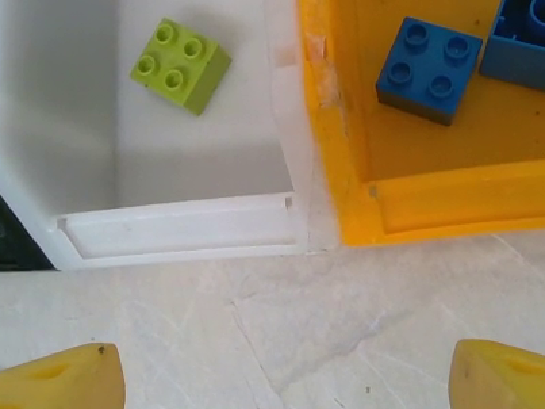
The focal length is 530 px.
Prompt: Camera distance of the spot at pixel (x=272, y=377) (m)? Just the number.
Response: 0.227

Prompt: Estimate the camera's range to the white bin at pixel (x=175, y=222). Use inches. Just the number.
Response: 7.9

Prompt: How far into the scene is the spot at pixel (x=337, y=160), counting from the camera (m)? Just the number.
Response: 0.165

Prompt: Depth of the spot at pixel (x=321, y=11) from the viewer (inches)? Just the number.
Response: 6.1

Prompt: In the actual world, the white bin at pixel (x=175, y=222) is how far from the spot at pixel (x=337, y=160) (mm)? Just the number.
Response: 70

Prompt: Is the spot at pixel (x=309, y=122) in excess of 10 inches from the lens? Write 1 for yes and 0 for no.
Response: 0

